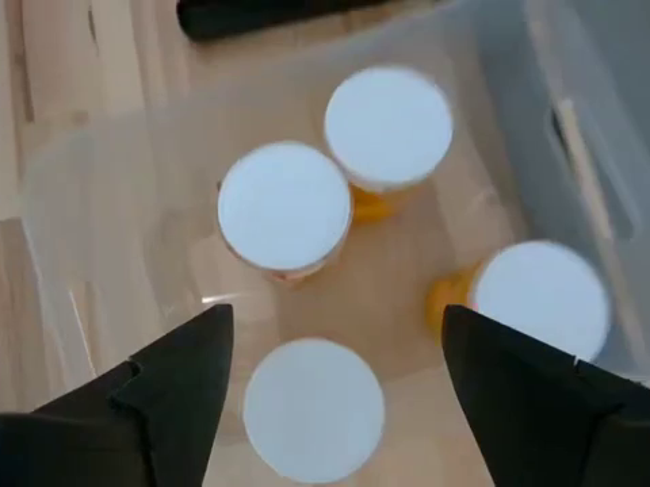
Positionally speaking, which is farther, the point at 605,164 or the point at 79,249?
the point at 79,249

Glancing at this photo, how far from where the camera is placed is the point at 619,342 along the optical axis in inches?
5.89

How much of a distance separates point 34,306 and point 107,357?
0.046 m

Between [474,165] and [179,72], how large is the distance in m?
0.162

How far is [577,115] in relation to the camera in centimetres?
17.6

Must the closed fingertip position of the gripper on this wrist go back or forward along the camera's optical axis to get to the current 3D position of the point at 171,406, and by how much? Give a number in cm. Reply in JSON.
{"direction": "back", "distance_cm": 4.2}

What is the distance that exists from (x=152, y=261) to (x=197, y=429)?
0.496 ft

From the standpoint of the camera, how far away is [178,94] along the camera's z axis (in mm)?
230

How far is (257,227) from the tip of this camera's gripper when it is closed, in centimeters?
5.1

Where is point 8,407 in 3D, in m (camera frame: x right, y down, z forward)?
(-0.151, 0.079, 0.201)

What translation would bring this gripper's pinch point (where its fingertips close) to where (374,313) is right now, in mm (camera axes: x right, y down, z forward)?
(18, 14, 103)

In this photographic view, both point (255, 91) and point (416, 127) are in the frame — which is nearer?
point (416, 127)

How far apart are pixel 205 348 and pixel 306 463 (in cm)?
7.4

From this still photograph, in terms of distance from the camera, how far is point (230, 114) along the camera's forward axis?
0.228m

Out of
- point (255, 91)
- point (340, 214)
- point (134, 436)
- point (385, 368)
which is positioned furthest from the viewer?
point (255, 91)

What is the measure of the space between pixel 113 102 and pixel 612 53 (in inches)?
10.78

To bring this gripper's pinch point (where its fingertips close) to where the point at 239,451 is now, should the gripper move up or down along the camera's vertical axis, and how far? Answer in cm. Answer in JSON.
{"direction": "down", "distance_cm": 7.7}

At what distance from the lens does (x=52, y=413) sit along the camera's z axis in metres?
0.054

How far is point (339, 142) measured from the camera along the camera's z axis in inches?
6.02

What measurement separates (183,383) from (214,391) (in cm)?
1.9

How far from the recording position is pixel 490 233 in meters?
0.220

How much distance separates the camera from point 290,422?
137 mm

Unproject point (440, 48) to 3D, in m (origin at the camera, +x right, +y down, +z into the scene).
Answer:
(0.061, -0.104, 0.236)

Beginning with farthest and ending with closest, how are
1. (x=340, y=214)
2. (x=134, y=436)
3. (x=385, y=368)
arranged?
(x=385, y=368)
(x=340, y=214)
(x=134, y=436)

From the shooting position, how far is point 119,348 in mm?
207

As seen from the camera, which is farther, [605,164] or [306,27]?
[306,27]

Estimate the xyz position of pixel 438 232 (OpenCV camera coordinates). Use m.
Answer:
(0.055, -0.006, 0.220)
